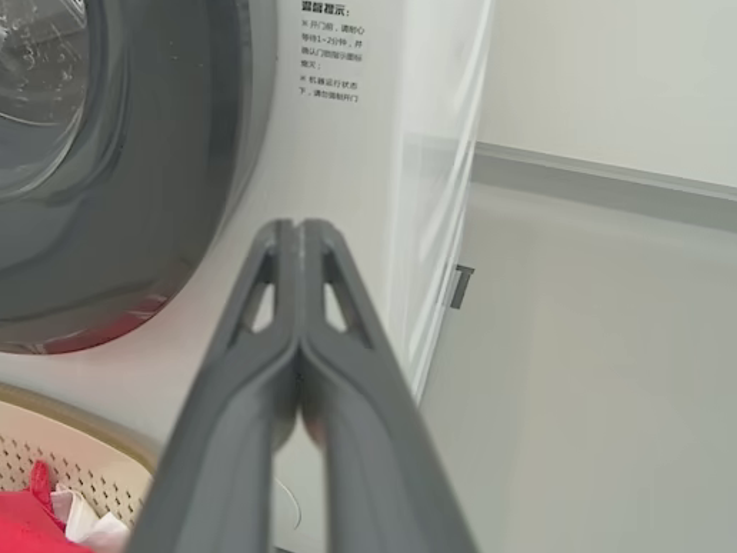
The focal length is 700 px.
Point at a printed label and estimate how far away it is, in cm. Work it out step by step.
Pixel: (332, 53)
Edge pixels: (330, 101), (333, 3)
Size in the image = sqrt((333 - 330)^2 + (101 - 3)^2) = 98 px
Real size ≈ 4.5 cm
Distance from the camera = focal length * real size / size in the image = 700 * 4.5 / 98 = 32.1 cm
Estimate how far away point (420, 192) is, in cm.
42.2
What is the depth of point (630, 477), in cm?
64.6
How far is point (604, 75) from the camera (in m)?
0.878
